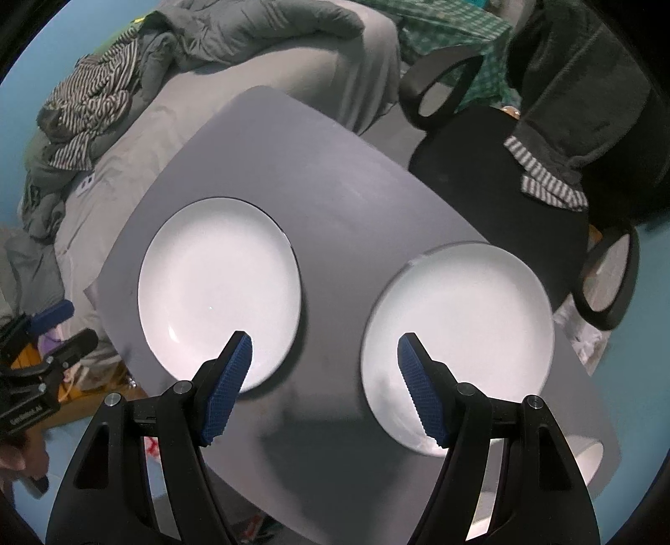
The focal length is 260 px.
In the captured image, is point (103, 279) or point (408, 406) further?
point (103, 279)

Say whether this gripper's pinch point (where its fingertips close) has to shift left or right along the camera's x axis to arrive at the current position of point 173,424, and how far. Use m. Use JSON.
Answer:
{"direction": "left", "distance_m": 0.044}

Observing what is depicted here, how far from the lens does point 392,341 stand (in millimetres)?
192

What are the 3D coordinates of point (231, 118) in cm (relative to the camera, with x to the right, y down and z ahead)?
(-10.8, -18.0, 25.0)

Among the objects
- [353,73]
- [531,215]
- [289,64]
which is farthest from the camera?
[353,73]

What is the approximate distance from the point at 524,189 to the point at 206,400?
1.978ft

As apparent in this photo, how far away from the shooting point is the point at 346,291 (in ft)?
0.71

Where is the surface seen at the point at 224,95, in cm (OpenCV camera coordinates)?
(-27.0, -47.6, 54.0)

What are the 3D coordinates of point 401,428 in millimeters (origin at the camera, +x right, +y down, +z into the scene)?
(59, 118, 164)

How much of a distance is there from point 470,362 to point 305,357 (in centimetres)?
14.4

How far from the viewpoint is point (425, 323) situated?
19.3 cm

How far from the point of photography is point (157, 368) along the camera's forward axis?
0.23 meters

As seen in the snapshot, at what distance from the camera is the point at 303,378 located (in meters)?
0.21

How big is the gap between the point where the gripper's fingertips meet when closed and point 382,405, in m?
0.08

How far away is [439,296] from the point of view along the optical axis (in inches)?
7.46

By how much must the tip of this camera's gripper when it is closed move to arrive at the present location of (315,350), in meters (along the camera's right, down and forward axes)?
(-0.009, 0.030, 0.085)

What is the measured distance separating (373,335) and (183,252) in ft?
0.62

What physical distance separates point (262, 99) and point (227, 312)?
242 millimetres

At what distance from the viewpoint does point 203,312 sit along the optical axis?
0.22 m

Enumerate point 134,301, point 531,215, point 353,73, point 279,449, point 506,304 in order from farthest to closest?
1. point 353,73
2. point 531,215
3. point 134,301
4. point 279,449
5. point 506,304

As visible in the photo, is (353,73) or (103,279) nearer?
(103,279)

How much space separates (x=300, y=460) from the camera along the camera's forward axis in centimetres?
20.4

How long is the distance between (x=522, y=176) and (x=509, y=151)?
6.2 centimetres

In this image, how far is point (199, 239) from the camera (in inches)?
8.81

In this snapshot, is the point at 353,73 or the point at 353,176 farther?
the point at 353,73

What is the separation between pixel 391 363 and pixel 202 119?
0.70 metres

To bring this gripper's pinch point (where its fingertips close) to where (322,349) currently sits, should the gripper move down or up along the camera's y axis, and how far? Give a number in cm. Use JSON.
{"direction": "down", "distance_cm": 2.8}
